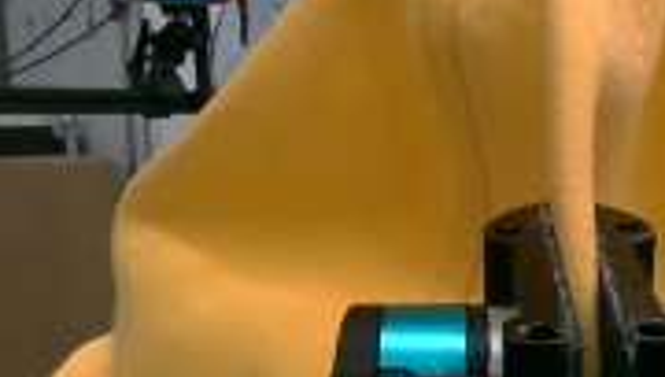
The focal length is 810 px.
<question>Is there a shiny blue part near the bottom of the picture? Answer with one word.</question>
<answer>Yes</answer>
<question>Depth of the fabric near [570, 109] from the viewer? [m]</question>
<answer>0.1 meters</answer>
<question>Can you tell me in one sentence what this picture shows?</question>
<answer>A black gripper with a shiny blue cylindrical part holds a piece of yellow-orange fabric that hangs in folds, with some dark equipment and cables in the background.</answer>
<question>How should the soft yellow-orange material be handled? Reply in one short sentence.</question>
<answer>Grip it firmly by a fold and move it slowly so it doesn't slip or snag.</answer>
